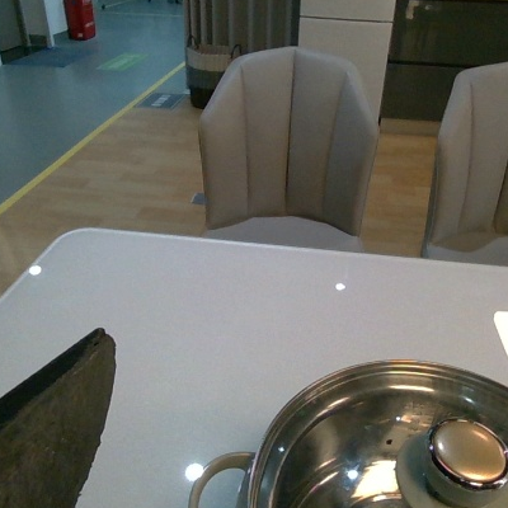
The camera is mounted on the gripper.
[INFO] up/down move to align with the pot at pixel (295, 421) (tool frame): down 0.220 metres
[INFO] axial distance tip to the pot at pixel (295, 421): 0.172 metres
